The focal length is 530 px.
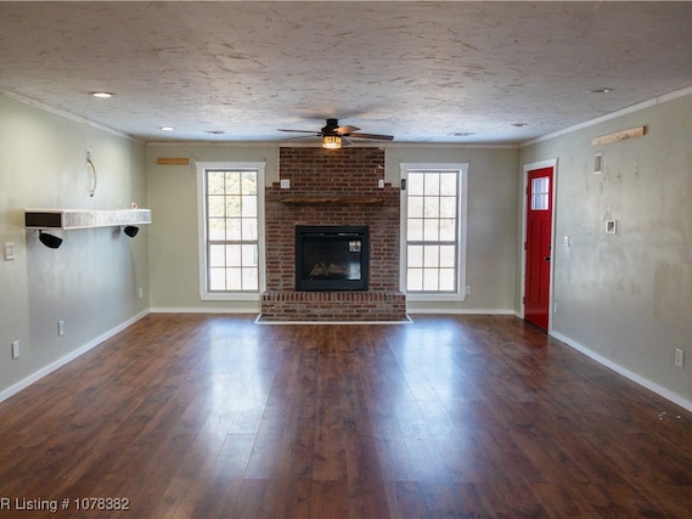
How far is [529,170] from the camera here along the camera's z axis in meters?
7.09

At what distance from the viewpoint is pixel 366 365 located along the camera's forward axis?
498 cm

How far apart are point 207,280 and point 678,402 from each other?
18.6 feet

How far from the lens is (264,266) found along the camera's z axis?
291 inches

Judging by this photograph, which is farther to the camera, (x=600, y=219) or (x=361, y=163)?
(x=361, y=163)

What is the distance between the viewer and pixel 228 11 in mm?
2402

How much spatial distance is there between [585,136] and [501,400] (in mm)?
3057

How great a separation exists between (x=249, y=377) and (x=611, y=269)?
349 cm

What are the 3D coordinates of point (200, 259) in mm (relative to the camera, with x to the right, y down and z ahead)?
(-2053, 0, 7341)

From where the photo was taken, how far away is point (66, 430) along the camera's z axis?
342cm

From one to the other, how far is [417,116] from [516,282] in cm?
338

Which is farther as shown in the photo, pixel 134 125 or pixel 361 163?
pixel 361 163

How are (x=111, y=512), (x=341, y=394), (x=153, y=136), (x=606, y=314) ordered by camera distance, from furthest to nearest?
(x=153, y=136)
(x=606, y=314)
(x=341, y=394)
(x=111, y=512)

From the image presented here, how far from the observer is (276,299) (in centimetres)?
703

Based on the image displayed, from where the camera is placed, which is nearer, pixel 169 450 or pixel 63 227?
pixel 169 450

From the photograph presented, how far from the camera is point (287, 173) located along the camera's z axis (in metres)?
7.24

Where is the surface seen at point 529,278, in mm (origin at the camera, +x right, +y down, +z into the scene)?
(2431, 258, 7060)

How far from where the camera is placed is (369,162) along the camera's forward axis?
7.28 metres

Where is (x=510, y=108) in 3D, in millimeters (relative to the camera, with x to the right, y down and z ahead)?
(1462, -1345, 4744)

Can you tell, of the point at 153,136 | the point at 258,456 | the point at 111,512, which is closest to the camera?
the point at 111,512

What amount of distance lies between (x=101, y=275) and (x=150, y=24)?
3859mm

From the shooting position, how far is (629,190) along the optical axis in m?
4.76

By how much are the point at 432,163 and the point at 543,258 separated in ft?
6.46
